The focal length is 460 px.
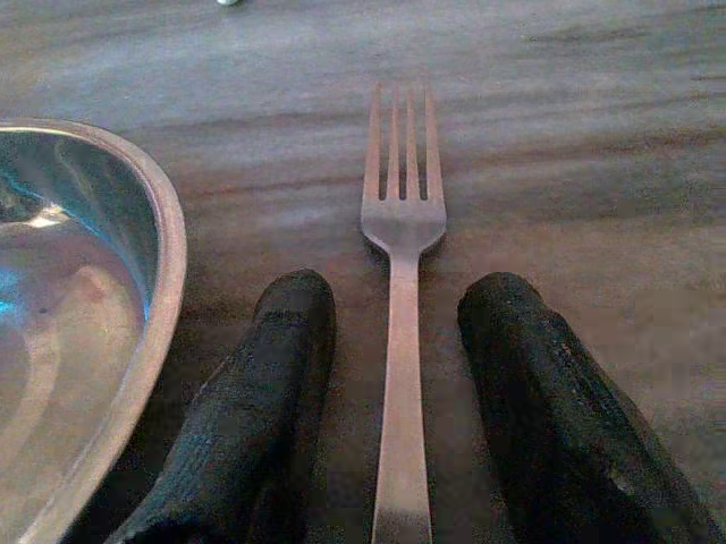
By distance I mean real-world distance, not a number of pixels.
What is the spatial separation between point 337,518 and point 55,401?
0.222 feet

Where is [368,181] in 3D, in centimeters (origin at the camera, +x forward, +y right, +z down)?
(13.1, 0.1, -2.4)

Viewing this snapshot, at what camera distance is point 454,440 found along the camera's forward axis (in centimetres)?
8.5

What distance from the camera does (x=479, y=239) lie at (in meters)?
0.117

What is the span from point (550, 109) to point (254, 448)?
14.0cm

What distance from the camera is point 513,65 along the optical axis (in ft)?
0.551

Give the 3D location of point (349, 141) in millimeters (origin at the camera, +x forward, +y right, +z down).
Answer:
(146, -4, -40)

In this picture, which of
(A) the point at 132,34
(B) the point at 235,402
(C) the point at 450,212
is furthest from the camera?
(A) the point at 132,34

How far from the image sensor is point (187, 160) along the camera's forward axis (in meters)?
0.150

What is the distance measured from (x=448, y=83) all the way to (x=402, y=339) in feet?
0.362

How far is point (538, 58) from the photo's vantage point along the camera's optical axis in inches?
6.69

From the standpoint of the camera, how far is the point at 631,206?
0.393 feet

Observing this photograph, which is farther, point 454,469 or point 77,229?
point 77,229

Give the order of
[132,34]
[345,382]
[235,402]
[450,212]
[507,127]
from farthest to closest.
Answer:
[132,34] > [507,127] > [450,212] > [345,382] > [235,402]

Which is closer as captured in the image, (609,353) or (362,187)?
(609,353)

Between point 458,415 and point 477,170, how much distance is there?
0.073m

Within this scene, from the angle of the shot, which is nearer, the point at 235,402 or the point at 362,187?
the point at 235,402

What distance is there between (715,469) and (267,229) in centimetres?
10.8

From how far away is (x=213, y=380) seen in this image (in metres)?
0.066

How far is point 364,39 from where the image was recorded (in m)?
0.193

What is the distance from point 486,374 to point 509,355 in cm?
1.2

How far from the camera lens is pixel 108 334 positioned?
0.351 feet

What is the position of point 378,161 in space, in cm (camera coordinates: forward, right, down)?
(13.8, 0.5, -3.1)
